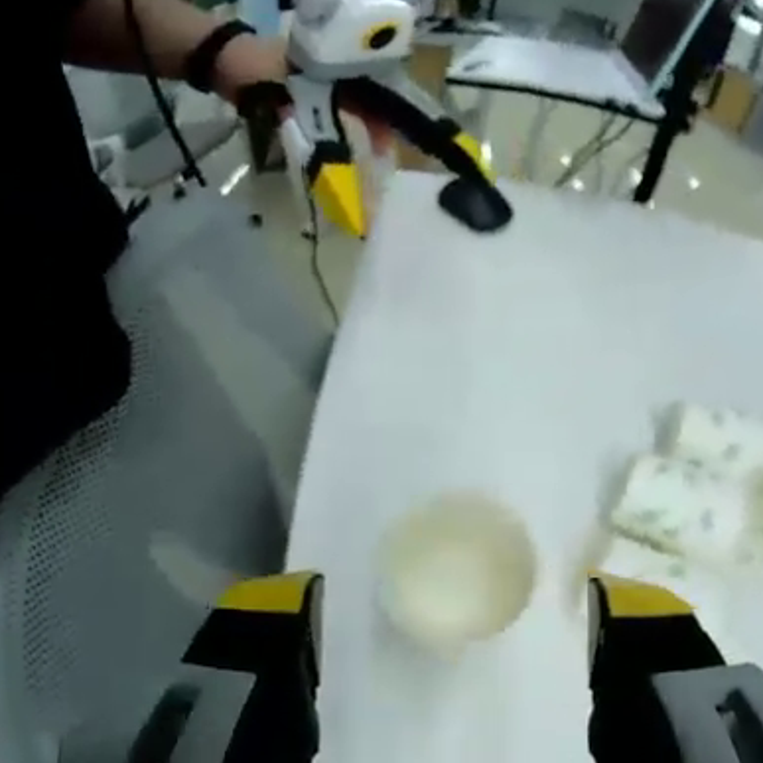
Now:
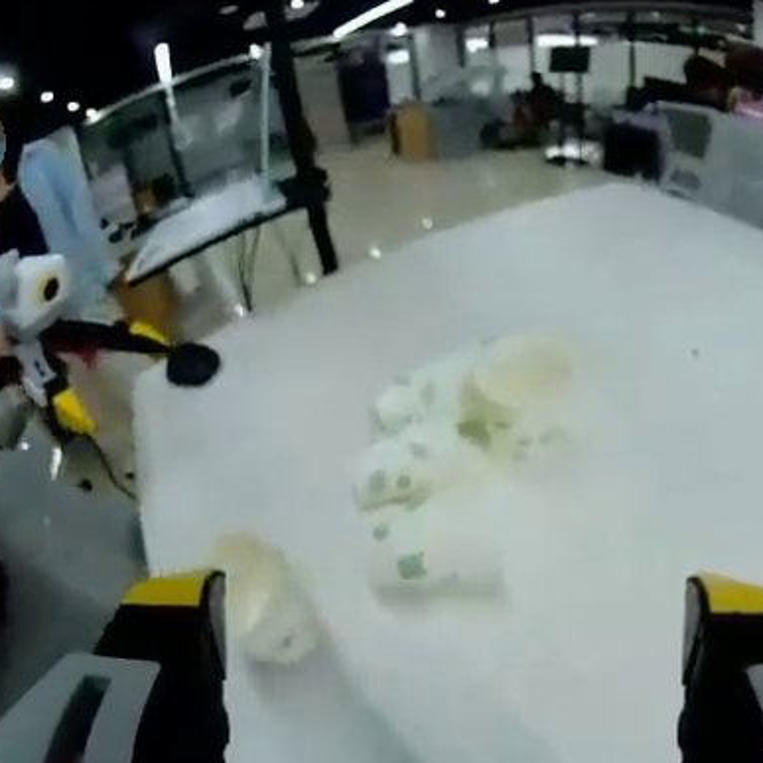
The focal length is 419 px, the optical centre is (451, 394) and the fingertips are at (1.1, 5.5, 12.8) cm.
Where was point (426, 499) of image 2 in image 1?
[686, 568]
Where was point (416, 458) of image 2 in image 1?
[700, 524]
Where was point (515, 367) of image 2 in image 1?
out of view
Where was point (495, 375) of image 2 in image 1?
out of view
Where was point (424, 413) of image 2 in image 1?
[720, 472]
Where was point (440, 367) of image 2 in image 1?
[755, 431]
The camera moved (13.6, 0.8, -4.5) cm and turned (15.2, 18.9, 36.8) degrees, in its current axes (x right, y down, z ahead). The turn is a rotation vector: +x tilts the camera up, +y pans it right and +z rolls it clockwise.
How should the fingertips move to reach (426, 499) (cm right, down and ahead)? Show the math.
In image 1: (686, 568)
Lens distortion: too large to triangulate
Depth by eye ≈ 25.3 cm
Right of the camera ≈ -1.5 cm
Down from the camera ≈ 6.5 cm
From the fingertips = (right, down, depth) - fingertips = (-1.5, 6.5, 25.3) - (1.1, 5.5, 12.8) = (-2.6, 1.0, 12.5) cm
Is that point where the fingertips would close? no
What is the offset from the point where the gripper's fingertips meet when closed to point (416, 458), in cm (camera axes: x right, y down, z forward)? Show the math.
In image 1: (700, 524)
Lens distortion: too large to triangulate
Depth by eye ≈ 27.9 cm
Right of the camera = (x - centre x) * depth / focal length = (416 - 451) * 27.9 / 419 = -2.3 cm
Down from the camera = (y - centre y) * depth / focal length = (458 - 394) * 27.9 / 419 = 4.3 cm
From the fingertips = (right, down, depth) - fingertips = (-2.3, 4.3, 27.9) - (1.1, 5.5, 12.8) = (-3.4, -1.2, 15.1) cm
Is that point where the fingertips would close? no
